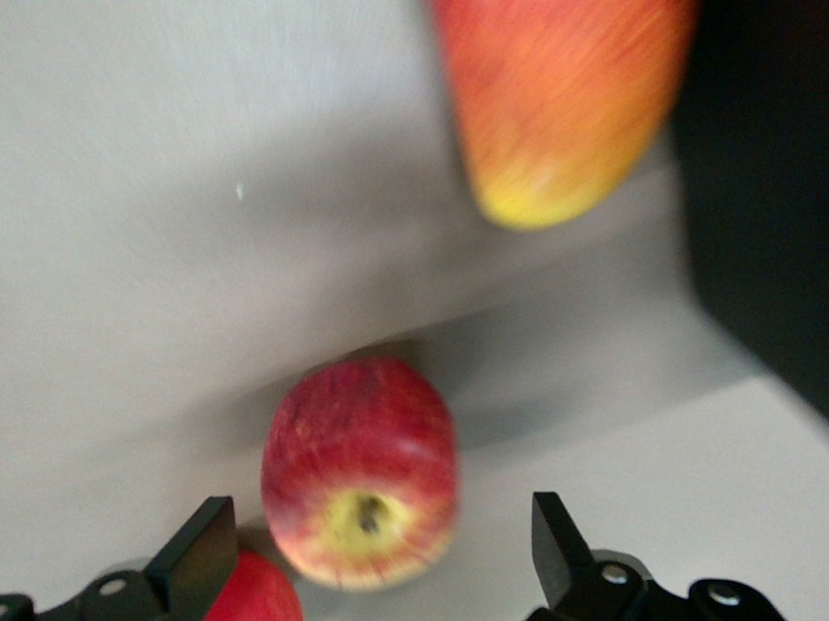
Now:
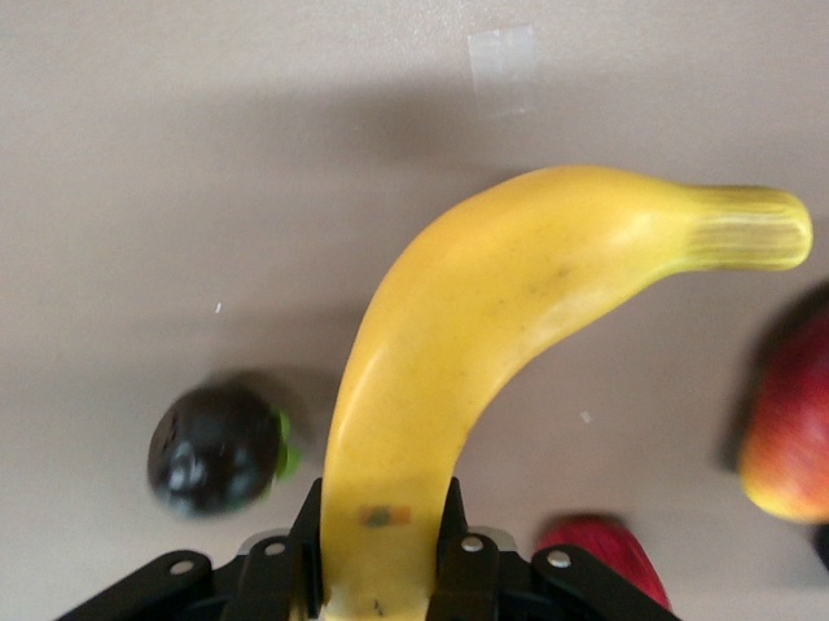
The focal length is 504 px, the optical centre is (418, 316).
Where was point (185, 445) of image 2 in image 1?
out of view
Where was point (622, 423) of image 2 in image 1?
[298, 188]
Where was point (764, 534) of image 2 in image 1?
[619, 316]
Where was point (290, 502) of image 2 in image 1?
out of view
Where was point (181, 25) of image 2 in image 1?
out of view
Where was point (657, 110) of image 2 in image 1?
out of view
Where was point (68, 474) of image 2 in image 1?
out of view
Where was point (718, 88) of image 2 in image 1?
out of view
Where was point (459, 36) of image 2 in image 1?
out of view
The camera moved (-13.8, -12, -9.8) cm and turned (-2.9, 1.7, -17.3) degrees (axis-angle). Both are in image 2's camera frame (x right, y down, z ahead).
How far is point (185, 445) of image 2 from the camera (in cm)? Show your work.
Same point in image 1: out of view, so can't triangulate
Depth by eye: about 21.4 cm
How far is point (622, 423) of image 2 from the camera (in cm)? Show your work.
Same point in image 1: (298, 188)
Lens distortion: small
Without the rotation = (298, 188) rotated by (2.9, -1.7, 17.3) degrees = (329, 127)
Disparity in y = 127 - 423 = -296 px
Pixels from centre = 127 - 316 = -189 px
Depth = (focal length * move down - pixels from centre * move ahead) / disparity = (504 * (-12) - (-189) * (-9.8)) / (-296) = (-6048 - 1852.2) / (-296) = -7900.2 / (-296) = 26.7 cm
